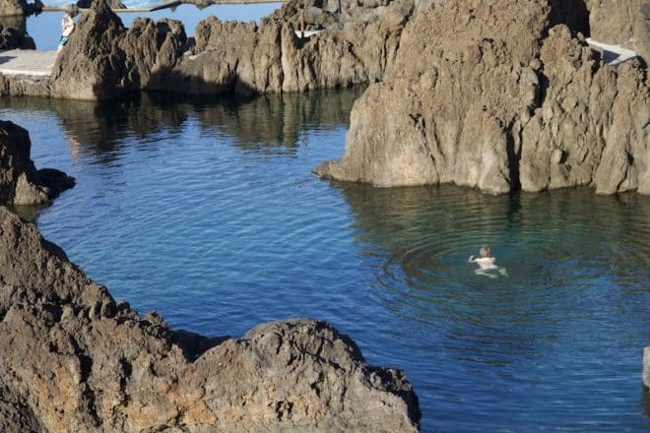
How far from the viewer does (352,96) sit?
230ft

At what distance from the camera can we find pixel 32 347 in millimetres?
20859

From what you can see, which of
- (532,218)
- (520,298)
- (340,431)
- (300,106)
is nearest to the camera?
(340,431)

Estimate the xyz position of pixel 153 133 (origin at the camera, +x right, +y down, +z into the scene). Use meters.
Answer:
(-9.60, -4.65, 63.84)

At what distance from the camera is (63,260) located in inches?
968

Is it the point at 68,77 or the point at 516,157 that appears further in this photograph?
the point at 68,77

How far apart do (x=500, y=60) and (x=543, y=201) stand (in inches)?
276

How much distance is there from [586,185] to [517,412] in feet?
71.4

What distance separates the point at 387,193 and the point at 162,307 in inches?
576

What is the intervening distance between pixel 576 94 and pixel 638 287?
44.5 ft

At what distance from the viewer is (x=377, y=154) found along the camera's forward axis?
49.1 m

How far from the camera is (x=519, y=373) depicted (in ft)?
96.7

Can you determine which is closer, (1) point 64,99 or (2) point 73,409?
(2) point 73,409

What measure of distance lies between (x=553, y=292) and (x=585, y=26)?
109ft

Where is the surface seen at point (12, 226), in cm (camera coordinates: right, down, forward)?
(-660, 22, 2411)

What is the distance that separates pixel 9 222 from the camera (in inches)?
951

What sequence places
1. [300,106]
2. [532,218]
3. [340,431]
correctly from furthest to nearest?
[300,106] → [532,218] → [340,431]

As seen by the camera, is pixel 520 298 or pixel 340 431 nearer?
pixel 340 431

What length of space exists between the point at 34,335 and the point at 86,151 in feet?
132

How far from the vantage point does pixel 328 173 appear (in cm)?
5103

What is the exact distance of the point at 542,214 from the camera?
4384 centimetres

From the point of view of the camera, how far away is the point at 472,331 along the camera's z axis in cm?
3288

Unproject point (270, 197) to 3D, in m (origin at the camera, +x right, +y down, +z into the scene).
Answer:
(-2.35, -0.82, 49.03)
